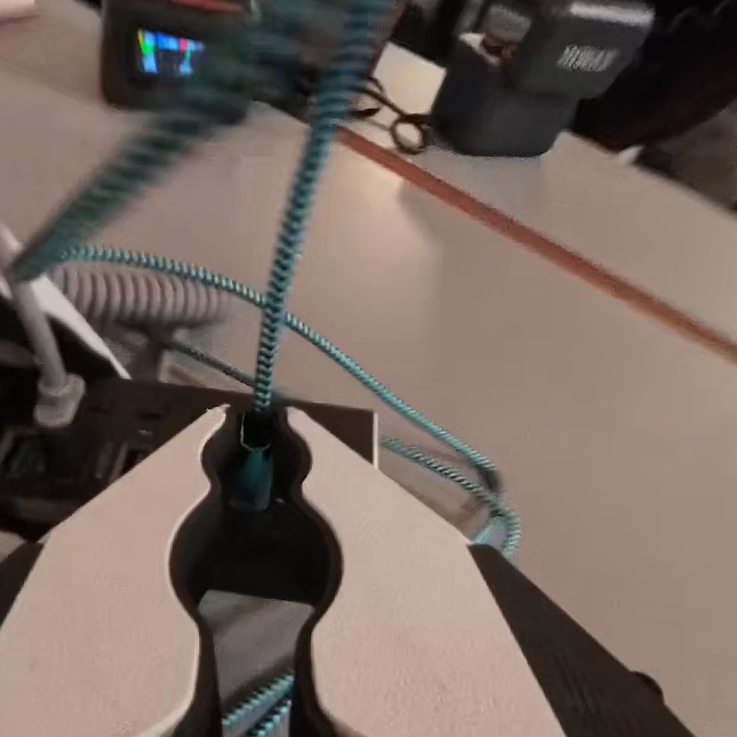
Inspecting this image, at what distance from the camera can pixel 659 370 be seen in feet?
1.136

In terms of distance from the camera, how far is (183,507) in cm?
9.7

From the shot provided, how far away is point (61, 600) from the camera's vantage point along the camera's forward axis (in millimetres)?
78

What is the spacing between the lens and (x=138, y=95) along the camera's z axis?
0.355 metres

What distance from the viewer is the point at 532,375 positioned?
30.8 cm

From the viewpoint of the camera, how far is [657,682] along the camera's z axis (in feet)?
0.699

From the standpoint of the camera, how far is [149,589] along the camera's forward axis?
0.081 metres

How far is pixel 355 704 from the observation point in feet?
0.225

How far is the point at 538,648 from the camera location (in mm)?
80
